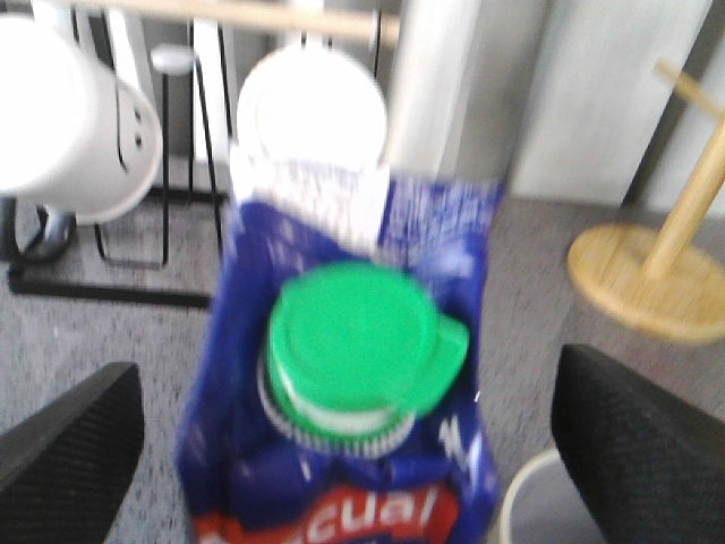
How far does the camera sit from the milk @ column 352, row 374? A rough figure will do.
about 10 centimeters

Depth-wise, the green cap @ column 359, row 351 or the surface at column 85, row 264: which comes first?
the green cap @ column 359, row 351

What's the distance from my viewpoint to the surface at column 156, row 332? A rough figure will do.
about 35 centimeters

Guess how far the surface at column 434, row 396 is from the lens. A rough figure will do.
about 9 centimeters

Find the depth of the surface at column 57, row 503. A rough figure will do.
about 7 centimeters

